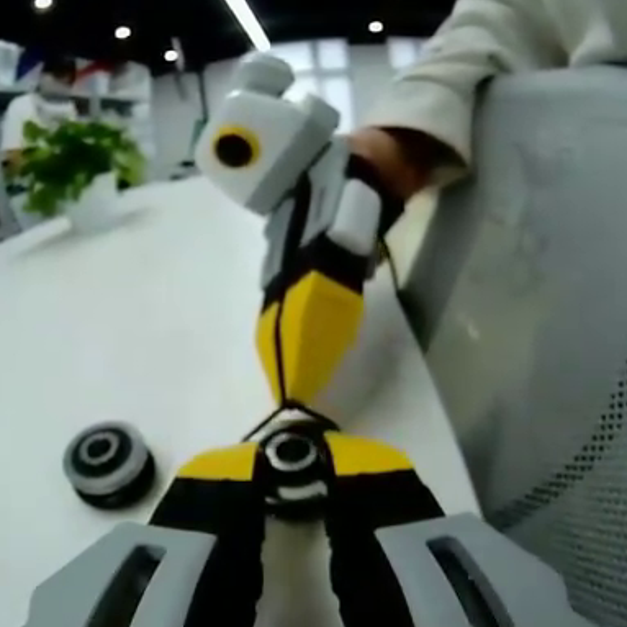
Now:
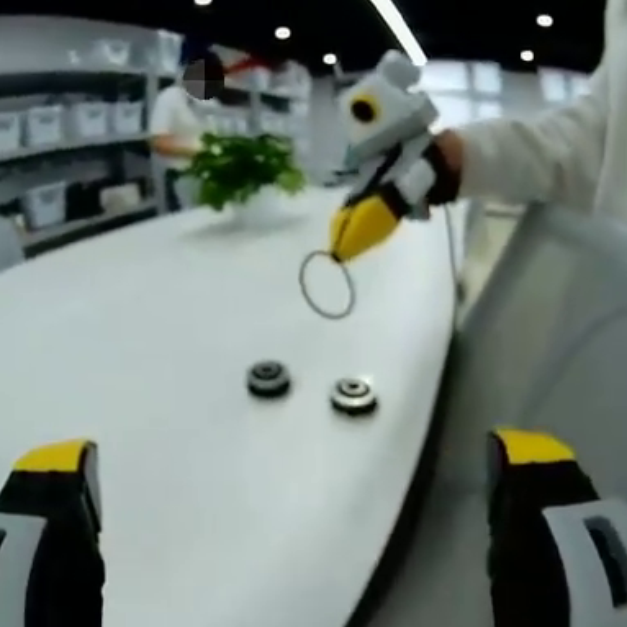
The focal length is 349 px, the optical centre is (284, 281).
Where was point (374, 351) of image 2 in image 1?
hidden
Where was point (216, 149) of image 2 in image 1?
[42, 142]
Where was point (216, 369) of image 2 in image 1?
[29, 451]
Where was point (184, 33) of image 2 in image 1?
[22, 43]
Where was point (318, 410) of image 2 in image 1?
hidden
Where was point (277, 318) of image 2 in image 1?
[119, 335]
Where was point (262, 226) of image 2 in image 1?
[102, 226]
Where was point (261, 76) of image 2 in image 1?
[100, 80]
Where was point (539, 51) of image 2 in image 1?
[388, 21]
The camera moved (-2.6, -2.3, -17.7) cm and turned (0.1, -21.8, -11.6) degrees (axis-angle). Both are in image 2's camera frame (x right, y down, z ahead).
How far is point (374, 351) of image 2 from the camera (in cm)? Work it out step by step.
Match in image 1: hidden, so can't triangulate
Depth ≈ 38.2 cm
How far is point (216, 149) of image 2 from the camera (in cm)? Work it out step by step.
Match in image 1: (42, 142)
Lens distortion: too large to triangulate
Depth ≈ 98.0 cm
